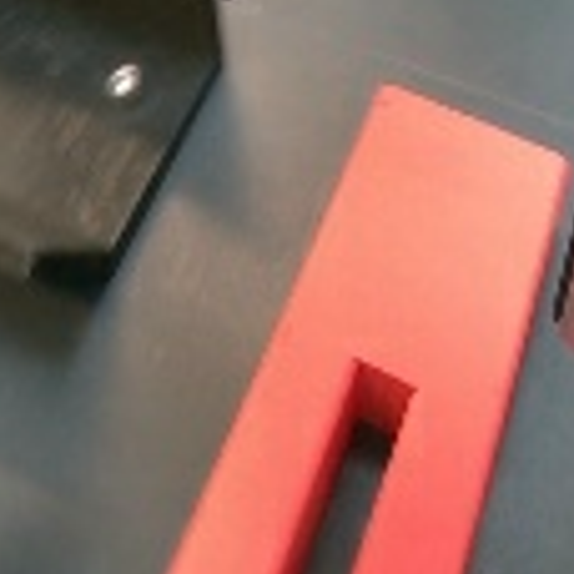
(1) How much extra distance from the camera does the point at (x=52, y=103) have compared with the point at (x=455, y=344)?
Solution: 7.1 cm
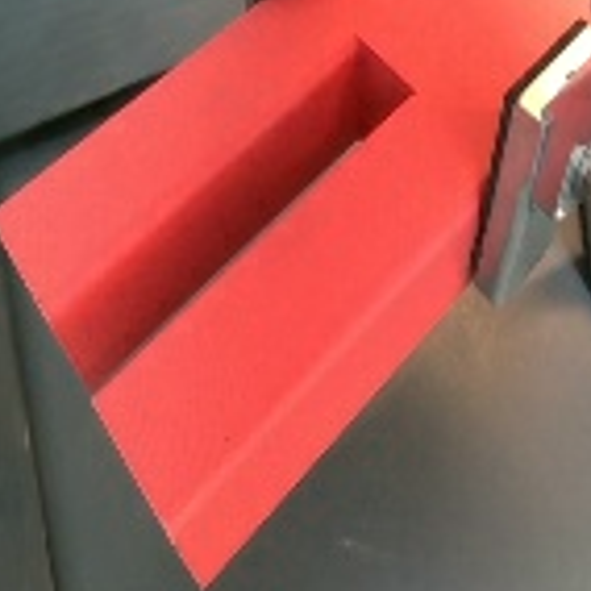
(2) How much extra distance from the camera does the point at (x=376, y=422) have compared with the point at (x=81, y=326)?
Solution: 9.5 cm
